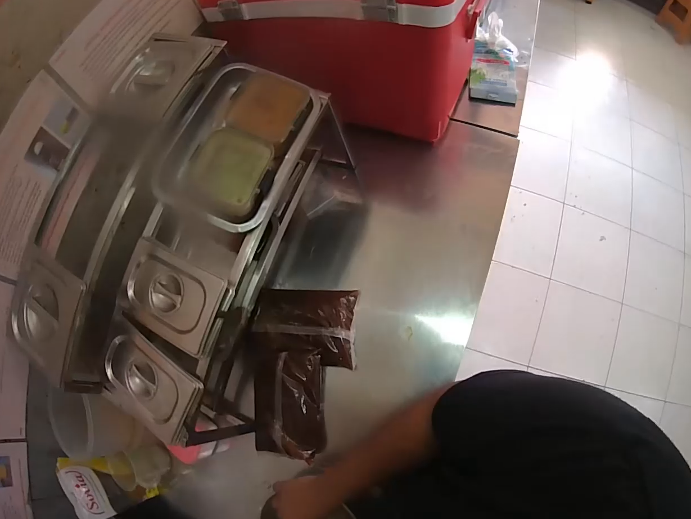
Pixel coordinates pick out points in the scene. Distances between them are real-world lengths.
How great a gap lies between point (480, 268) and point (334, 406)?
862 mm

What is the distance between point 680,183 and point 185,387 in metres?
2.330

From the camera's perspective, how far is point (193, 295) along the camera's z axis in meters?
0.431

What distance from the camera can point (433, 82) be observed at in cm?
54.2

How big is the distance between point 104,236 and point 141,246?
0.070m

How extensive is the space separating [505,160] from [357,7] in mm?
433

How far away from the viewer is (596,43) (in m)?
1.736

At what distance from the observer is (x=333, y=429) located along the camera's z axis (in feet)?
4.073

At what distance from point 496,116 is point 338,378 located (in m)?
0.993

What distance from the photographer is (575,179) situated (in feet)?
4.724

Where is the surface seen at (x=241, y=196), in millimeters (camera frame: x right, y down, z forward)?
(-138, -81, 438)

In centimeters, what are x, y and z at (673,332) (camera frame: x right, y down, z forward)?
(151.7, 34.8, 104.9)

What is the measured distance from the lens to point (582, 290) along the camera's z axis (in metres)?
1.242

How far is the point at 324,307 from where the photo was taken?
60.7 centimetres

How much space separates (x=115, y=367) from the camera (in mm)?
419

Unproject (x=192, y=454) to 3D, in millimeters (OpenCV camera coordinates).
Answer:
(-311, 367, 545)

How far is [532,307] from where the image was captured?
51.07 inches
